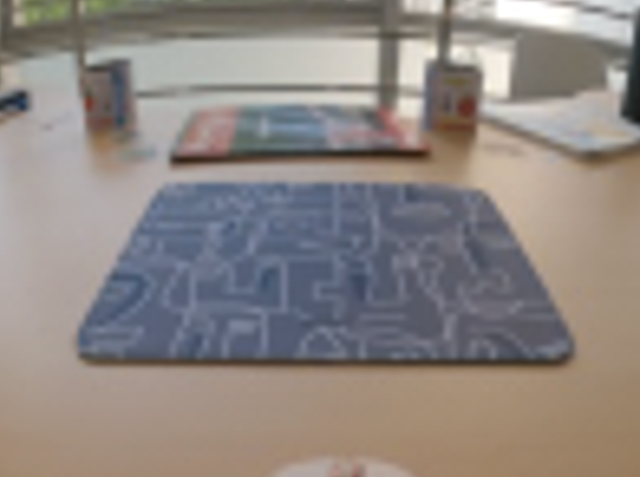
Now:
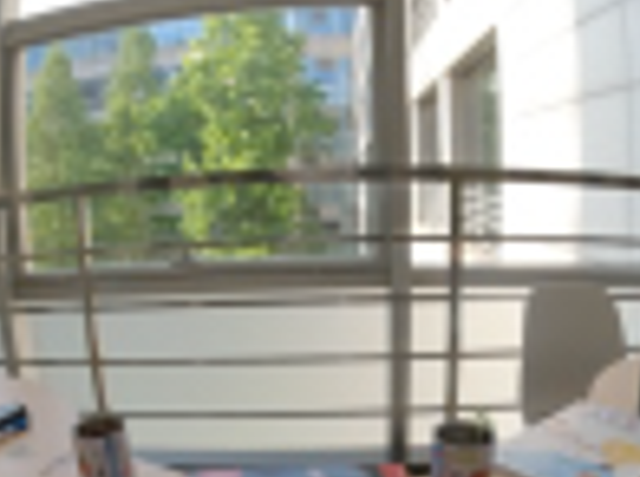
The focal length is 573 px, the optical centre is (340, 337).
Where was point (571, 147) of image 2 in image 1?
out of view
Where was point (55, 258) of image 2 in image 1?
[46, 8]
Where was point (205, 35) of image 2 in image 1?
out of view
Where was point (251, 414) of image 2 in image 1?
hidden
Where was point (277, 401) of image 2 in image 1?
hidden
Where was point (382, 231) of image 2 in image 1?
out of view
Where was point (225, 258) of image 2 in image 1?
out of view
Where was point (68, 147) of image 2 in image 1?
out of view
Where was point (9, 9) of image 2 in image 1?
out of view
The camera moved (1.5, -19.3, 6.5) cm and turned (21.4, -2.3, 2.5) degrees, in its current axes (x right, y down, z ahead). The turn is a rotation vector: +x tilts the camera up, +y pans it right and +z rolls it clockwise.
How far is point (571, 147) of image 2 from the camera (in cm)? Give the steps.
In image 1: out of view, so can't triangulate
Depth ~ 253.9 cm
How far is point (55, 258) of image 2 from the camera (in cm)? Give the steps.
In image 1: (46, 8)
Lens distortion: too large to triangulate
Depth ~ 196.8 cm
